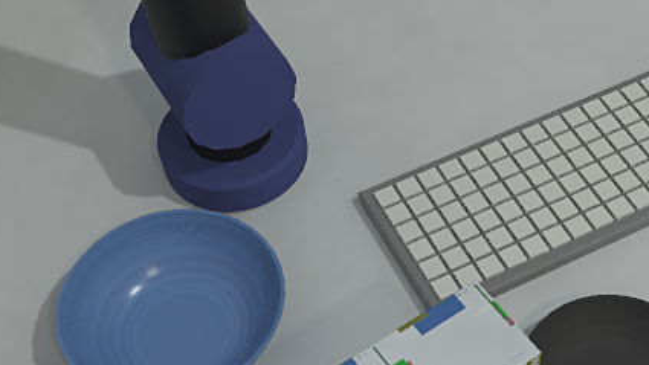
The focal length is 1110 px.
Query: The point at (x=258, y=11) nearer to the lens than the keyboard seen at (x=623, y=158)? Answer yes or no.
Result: no
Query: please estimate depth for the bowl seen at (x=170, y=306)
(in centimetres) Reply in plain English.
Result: The bowl seen at (x=170, y=306) sits 83.1 cm from the camera.
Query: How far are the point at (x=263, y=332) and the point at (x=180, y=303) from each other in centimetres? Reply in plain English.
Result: The point at (x=263, y=332) and the point at (x=180, y=303) are 7.9 cm apart.
